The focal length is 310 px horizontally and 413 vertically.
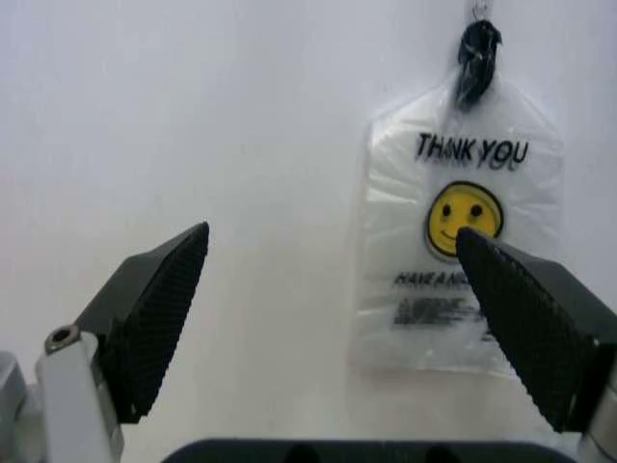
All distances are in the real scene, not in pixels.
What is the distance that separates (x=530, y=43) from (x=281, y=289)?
46.3 centimetres

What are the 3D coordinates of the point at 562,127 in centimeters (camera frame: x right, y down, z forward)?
(40.0, -12.5, 49.1)

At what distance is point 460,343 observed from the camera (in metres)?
0.511

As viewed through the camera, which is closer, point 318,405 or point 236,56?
point 236,56

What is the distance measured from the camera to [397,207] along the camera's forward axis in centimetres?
45.4

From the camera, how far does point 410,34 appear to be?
0.443 m

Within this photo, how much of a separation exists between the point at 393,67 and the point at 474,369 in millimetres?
381

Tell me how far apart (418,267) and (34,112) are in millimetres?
560

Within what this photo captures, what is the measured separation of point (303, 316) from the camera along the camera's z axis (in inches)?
19.86

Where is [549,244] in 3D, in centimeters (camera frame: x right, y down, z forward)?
(38.1, 1.3, 49.4)

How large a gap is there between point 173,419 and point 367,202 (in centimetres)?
41.3

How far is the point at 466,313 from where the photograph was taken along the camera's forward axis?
0.507 meters

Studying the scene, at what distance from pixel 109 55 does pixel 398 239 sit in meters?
0.439

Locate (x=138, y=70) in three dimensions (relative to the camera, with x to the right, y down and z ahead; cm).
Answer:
(-22.8, -16.4, 41.8)

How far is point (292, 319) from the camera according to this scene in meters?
0.504

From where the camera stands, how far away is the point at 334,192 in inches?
18.60

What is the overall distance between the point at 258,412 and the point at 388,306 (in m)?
0.255

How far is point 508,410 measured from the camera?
580 millimetres

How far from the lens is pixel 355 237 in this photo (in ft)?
1.577

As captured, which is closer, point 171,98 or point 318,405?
point 171,98

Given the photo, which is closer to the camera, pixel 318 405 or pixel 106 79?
pixel 106 79
